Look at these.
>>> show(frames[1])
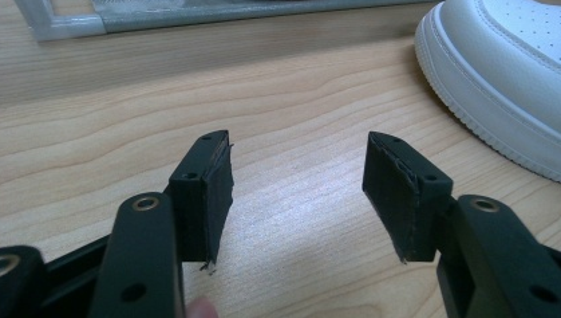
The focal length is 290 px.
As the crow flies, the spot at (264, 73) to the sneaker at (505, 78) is 14.5 cm.
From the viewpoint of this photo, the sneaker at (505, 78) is 17.2 cm away.
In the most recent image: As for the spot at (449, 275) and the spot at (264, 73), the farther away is the spot at (264, 73).
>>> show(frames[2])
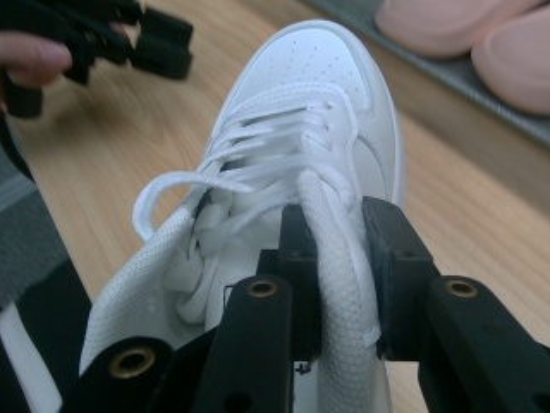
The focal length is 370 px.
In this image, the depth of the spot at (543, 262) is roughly 20.5 cm.
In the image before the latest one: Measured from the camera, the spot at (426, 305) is 12.9 cm away.
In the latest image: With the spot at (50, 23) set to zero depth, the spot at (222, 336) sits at -20.0 cm.
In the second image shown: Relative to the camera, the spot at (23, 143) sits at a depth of 34.4 cm.
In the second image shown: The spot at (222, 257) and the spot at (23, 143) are 29.7 cm apart.
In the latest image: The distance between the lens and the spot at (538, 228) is 21.6 cm.
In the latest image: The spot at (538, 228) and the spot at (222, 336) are 23.1 cm apart.
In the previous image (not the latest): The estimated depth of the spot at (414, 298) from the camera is 13.0 cm.
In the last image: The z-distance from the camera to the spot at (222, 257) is 13.7 cm.
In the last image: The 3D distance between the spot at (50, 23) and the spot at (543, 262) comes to 34.8 cm.
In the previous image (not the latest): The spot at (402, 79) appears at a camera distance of 21.4 cm.
